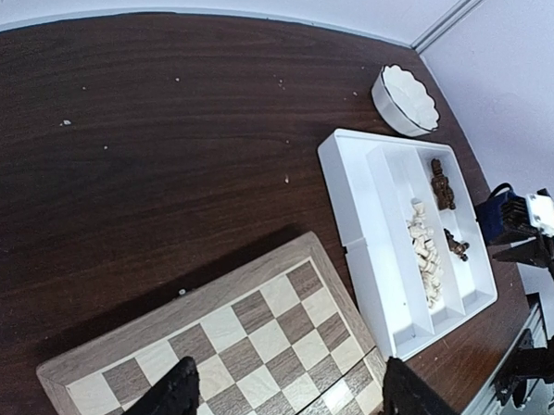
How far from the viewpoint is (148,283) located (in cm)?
25.4

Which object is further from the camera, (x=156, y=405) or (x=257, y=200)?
(x=257, y=200)

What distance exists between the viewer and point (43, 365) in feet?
0.56

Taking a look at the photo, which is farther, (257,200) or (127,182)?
(257,200)

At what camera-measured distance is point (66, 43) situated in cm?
29.0

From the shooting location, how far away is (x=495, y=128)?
0.59 meters

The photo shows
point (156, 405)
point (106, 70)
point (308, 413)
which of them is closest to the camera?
point (156, 405)

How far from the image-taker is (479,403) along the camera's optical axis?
0.37 metres

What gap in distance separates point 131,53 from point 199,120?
5.20 inches

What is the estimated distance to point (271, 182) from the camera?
34.6 centimetres

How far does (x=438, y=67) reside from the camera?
0.68m

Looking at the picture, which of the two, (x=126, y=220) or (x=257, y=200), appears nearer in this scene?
(x=126, y=220)

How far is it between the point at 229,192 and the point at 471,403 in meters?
0.49

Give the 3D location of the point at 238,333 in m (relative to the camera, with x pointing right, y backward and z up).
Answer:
(-0.033, -0.248, -0.106)

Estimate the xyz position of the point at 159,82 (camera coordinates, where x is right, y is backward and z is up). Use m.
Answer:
(-0.137, -0.328, 0.145)

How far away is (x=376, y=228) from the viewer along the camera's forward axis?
0.38m

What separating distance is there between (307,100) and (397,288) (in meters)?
0.28

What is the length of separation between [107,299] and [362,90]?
473 mm

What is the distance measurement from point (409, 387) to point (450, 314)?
1.302 feet

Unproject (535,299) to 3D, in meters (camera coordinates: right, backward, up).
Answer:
(0.629, -0.558, -0.224)

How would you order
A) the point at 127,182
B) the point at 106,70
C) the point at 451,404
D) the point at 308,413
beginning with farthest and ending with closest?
the point at 451,404, the point at 106,70, the point at 127,182, the point at 308,413

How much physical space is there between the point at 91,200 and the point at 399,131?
0.45 m

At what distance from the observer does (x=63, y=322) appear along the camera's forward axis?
20.9 cm
